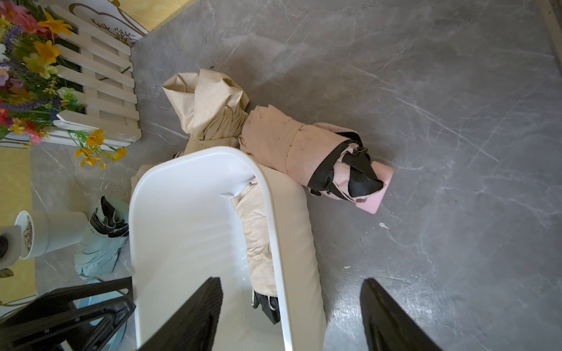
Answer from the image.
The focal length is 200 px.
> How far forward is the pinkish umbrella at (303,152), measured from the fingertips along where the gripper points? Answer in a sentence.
The approach depth from the fingertips to the pinkish umbrella at (303,152) is about 145mm.
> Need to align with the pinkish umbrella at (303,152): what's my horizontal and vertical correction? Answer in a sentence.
Depth aside, aligning with the pinkish umbrella at (303,152) needs a move of 18mm to the right and 12mm up.
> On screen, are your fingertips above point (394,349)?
Yes.
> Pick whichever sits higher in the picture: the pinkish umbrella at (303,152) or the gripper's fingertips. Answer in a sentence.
The pinkish umbrella at (303,152) is higher in the picture.
